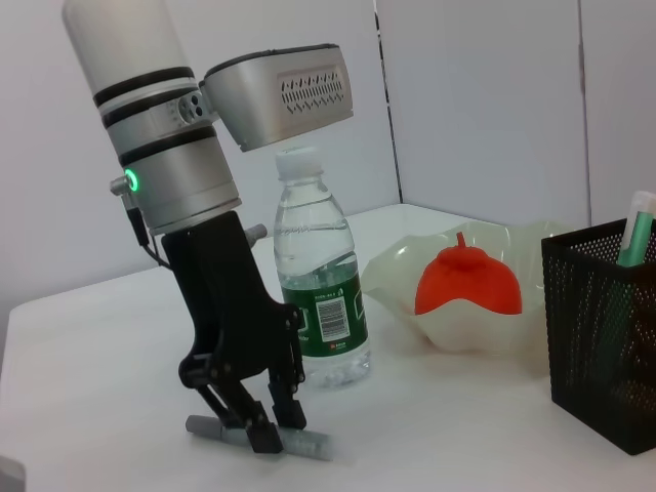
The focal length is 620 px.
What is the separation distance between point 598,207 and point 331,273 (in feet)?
1.198

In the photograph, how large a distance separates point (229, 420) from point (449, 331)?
17.0cm

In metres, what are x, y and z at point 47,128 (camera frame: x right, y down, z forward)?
(-0.375, -0.155, 0.819)

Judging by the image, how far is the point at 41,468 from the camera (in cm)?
42.5

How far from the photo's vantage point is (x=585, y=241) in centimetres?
38.3

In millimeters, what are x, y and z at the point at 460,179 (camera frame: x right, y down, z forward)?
(178, -95, 878)

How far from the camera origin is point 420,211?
0.965 meters

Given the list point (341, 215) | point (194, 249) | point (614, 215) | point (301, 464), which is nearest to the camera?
point (194, 249)

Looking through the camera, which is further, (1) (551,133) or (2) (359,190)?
(2) (359,190)

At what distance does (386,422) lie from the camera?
410mm

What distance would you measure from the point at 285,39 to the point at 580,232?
651 mm

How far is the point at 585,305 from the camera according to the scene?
13.63 inches

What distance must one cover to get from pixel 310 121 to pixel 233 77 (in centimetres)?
4.4

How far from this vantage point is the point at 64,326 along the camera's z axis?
0.704 meters

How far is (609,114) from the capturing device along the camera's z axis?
0.620 m

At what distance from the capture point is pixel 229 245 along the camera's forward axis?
335 mm

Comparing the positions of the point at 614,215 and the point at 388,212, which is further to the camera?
the point at 388,212

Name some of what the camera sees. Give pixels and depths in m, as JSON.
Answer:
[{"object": "bottle", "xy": [317, 290], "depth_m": 0.440}]
